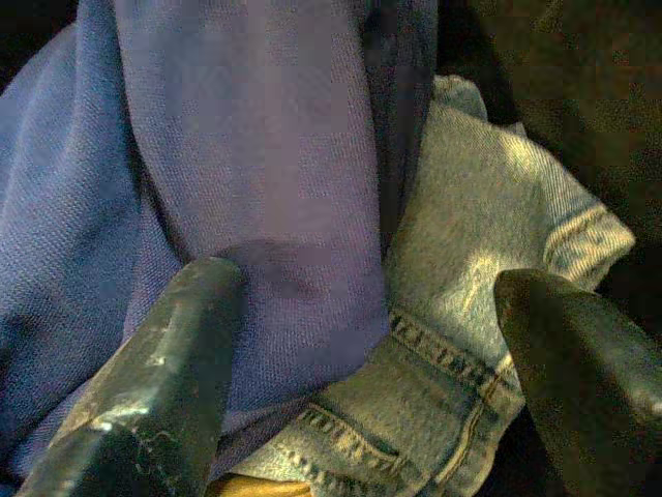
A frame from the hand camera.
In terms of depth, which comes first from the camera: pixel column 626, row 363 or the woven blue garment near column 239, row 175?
pixel column 626, row 363

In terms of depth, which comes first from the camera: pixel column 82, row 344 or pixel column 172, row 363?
pixel column 172, row 363

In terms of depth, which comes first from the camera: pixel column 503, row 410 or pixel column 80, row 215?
pixel column 80, row 215

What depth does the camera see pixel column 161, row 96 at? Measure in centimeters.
10.1

